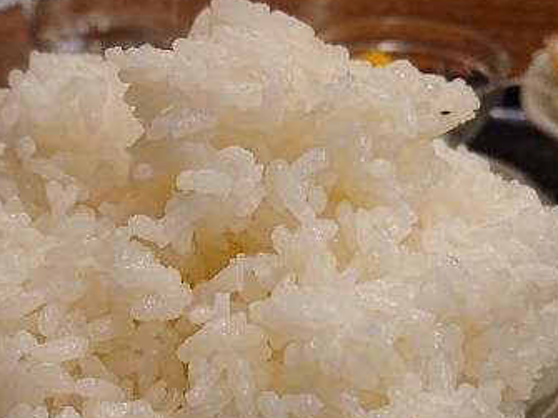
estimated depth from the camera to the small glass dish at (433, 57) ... 41.6 centimeters
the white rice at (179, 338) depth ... 21.8 centimeters
